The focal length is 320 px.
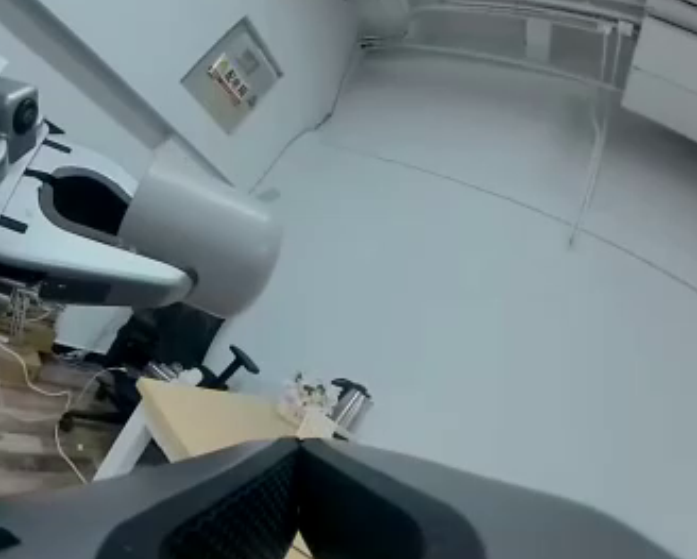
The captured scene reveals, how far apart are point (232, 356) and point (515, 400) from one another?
1388mm

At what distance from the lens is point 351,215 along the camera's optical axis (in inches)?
69.78

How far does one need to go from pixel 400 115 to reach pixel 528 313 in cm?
136.9

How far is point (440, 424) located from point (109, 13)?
2221mm

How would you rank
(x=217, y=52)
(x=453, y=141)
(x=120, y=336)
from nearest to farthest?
(x=120, y=336), (x=217, y=52), (x=453, y=141)

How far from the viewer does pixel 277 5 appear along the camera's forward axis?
147.1 cm

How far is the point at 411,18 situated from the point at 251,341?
7.306 ft

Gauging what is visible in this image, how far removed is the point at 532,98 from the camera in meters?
1.650

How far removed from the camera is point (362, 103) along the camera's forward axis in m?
2.057

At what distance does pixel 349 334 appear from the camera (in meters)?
1.537

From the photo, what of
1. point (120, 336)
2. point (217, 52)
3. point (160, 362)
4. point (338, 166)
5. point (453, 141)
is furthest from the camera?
point (338, 166)

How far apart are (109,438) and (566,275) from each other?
2.150m

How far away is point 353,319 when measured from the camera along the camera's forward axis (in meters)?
1.560

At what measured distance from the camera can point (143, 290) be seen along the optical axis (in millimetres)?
138

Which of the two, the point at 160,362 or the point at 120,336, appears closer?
the point at 120,336

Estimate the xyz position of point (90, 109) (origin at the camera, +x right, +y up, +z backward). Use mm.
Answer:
(-1127, 791, -1068)

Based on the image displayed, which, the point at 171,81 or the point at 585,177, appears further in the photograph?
the point at 585,177

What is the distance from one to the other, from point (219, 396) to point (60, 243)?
0.771 meters

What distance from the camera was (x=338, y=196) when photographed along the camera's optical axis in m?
1.847

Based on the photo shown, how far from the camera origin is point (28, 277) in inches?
4.01

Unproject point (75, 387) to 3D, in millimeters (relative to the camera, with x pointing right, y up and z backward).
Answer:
(-1331, -542, -1192)

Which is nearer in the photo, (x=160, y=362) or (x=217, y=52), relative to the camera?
(x=160, y=362)

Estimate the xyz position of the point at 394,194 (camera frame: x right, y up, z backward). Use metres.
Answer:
(0.252, 0.459, -1.731)
